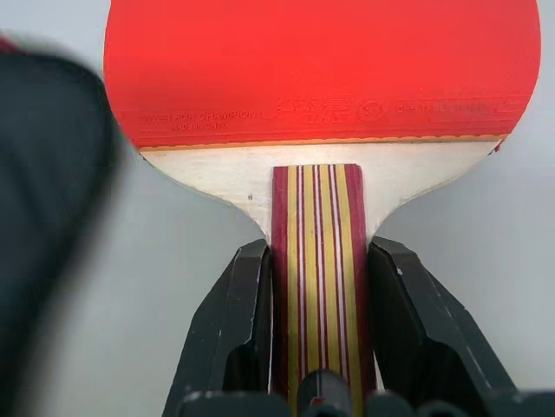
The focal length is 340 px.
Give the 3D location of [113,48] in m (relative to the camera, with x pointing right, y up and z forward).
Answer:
(-0.051, 0.051, 0.108)

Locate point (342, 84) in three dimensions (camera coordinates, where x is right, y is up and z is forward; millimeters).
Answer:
(21, 38, 104)

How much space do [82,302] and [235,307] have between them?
97mm

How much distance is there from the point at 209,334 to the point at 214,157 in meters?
0.06

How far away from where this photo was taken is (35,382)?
122 mm

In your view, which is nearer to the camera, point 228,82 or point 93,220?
point 228,82

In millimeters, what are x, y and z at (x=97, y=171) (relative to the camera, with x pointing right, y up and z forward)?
(-82, 17, 158)

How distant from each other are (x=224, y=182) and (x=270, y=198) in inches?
0.60

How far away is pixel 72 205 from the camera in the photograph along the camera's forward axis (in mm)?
150

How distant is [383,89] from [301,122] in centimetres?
2.7

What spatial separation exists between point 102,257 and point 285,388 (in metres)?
0.10

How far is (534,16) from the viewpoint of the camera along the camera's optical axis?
10.4 centimetres

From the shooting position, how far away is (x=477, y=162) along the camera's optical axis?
0.10m

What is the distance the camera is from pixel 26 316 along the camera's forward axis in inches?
5.00

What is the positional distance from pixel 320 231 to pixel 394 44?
6.3cm

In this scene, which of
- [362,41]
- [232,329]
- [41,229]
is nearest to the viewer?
[232,329]

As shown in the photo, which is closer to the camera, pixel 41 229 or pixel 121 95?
pixel 121 95

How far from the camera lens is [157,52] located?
0.350ft

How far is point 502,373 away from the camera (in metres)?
0.06

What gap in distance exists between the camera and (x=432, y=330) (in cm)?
6.1

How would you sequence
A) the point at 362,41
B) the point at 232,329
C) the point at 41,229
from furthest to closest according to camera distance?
the point at 41,229
the point at 362,41
the point at 232,329

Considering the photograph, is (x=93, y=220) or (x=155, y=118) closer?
(x=155, y=118)

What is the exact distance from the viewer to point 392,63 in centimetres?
10.4
